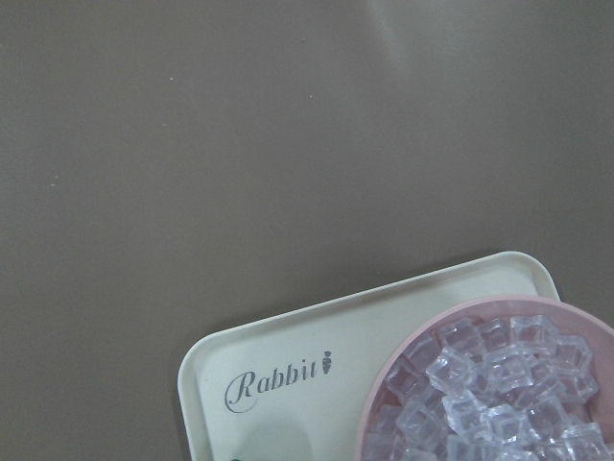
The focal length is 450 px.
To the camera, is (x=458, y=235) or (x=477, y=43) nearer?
(x=458, y=235)

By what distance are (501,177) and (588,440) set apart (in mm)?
215

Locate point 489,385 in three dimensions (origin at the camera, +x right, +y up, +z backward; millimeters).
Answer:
(121, -101, -296)

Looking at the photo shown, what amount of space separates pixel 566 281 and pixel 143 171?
371mm

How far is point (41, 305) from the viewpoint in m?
0.348

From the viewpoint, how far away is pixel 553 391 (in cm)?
29.6

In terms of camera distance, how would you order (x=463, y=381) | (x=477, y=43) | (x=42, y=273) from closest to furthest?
(x=463, y=381) < (x=42, y=273) < (x=477, y=43)

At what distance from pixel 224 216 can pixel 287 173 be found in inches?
2.57

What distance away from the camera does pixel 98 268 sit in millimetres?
357

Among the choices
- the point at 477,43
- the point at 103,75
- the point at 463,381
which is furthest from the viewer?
the point at 477,43

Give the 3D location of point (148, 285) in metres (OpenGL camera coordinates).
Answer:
(-0.127, -0.042, -0.357)

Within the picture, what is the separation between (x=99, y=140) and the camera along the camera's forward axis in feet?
1.242

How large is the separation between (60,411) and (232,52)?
0.327 m

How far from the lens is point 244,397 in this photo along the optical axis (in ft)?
1.124

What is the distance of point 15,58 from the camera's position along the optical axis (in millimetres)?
389

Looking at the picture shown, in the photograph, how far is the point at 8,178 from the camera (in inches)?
14.45

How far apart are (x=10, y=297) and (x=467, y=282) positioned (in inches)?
14.46

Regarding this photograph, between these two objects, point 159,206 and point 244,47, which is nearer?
point 159,206

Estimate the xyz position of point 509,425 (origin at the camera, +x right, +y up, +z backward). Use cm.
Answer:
(12.9, -12.3, -28.4)

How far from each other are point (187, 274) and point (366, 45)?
262mm

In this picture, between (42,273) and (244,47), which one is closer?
(42,273)

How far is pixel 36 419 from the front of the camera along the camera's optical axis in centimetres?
33.1

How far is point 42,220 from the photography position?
1.186 ft
